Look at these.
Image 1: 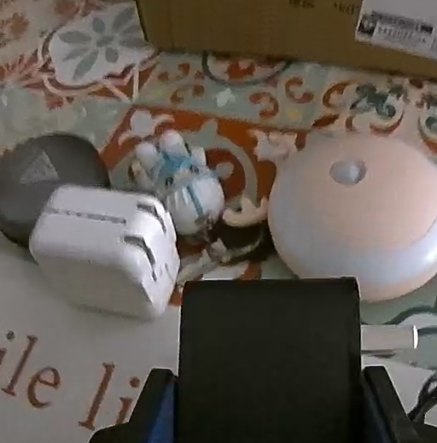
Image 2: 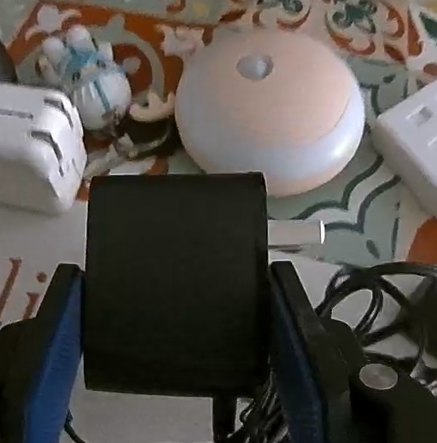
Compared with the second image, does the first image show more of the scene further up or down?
up

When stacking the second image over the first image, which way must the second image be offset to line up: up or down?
down

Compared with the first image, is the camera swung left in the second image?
no

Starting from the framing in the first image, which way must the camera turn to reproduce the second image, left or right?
right

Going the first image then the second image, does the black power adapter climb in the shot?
yes

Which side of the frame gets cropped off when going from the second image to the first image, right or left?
right

